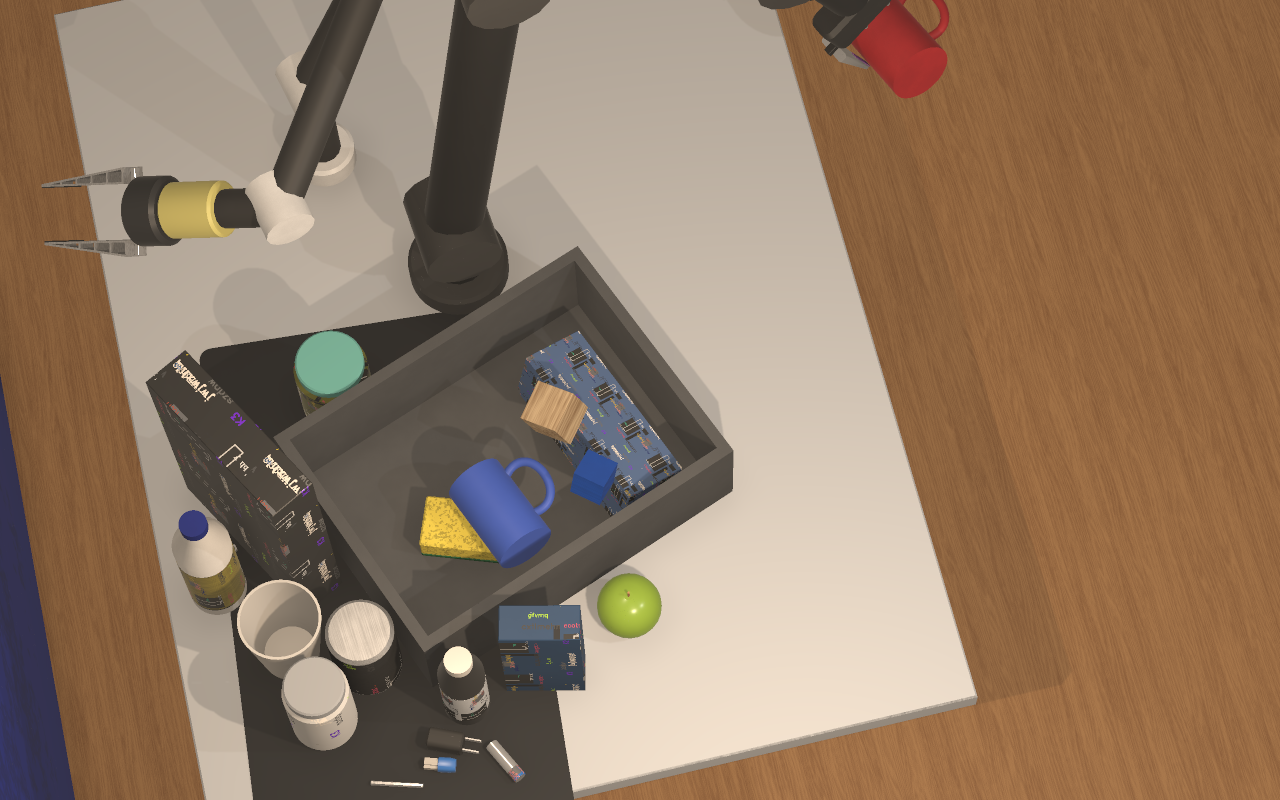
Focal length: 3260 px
Quick one: depth of the can near (364, 646)?
Options: 23.3 ft | 11.3 ft
11.3 ft
I want to know how far the cube near (554, 412) is from the spot at pixel (272, 511).
Options: 1.7 ft | 1.2 ft | 3.3 ft | 2.4 ft
1.2 ft
Camera-to-bottle near (463, 686) range?
Options: 5.9 ft | 11.2 ft
11.2 ft
Give me the depth of the spot at pixel (88, 20).
Options: 3.5 ft | 1.8 ft | 12.7 ft | 6.6 ft
12.7 ft
Range to the cube near (554, 412)?
Options: 22.2 ft | 6.0 ft | 11.6 ft
11.6 ft
Say how far the bottle near (463, 686) is from the box near (542, 647).
Options: 0.2 ft | 0.3 ft | 0.5 ft
0.3 ft
